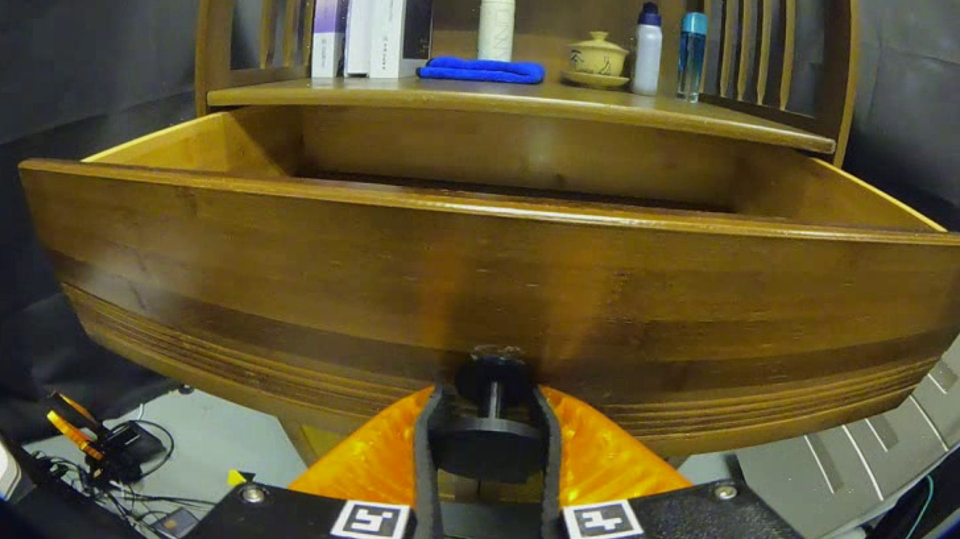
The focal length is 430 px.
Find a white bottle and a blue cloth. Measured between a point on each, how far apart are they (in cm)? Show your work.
White bottle: pixel (496, 21), depth: about 47.1 cm
Blue cloth: pixel (479, 70), depth: about 45.8 cm
Gap in the image plane: about 8.3 cm
Depth gap = 47.1 - 45.8 = 1.3 cm
Total distance = sqrt(gap in the image plane^2 + depth gap^2) = sqrt(8.3^2 + 1.3^2) = 8.4 cm
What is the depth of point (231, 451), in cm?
62.5
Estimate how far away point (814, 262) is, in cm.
11.8
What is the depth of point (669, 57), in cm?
56.1
